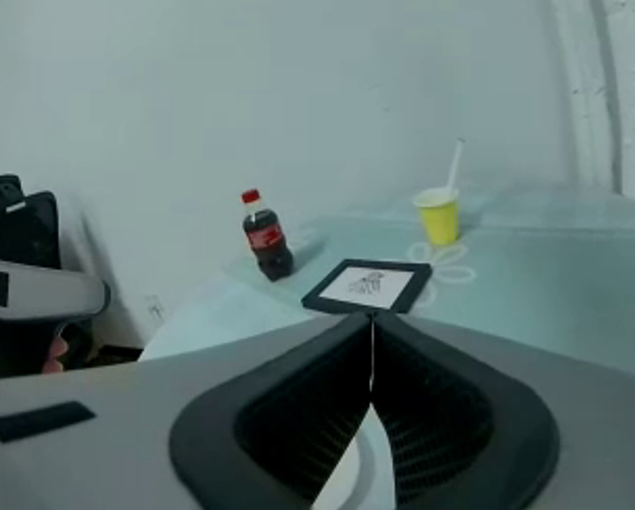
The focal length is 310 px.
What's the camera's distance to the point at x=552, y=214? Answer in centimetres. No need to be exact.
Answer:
43
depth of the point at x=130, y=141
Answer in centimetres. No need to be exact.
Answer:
114
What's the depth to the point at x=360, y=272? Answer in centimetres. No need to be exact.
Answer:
49
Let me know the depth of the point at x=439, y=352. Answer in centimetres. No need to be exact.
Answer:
9
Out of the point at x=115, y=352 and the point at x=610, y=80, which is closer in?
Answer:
point at x=610, y=80
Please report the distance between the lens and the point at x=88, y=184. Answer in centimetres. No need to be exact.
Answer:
132
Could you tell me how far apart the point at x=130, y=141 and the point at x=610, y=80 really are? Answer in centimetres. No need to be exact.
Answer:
149
